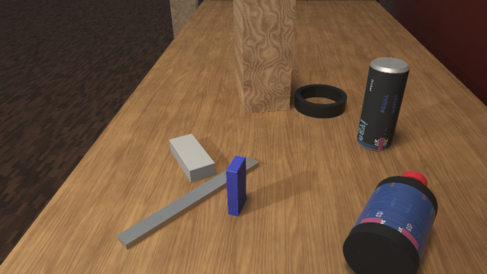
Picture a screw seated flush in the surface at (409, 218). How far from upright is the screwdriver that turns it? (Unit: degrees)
24

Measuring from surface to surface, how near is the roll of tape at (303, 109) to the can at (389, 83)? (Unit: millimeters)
69

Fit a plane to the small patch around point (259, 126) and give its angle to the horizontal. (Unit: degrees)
0

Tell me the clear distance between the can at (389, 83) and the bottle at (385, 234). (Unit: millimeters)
103

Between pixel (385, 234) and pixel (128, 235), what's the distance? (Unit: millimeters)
272

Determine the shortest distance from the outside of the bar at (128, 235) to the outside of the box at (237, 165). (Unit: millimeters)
26

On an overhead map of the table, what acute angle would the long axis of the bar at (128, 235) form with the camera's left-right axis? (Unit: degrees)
45

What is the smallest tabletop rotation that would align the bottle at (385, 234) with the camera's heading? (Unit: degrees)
35

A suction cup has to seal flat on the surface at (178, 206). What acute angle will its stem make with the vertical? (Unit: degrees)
1

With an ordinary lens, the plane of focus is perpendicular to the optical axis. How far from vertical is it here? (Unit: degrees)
32

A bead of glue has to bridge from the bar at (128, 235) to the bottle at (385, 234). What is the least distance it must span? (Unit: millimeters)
166

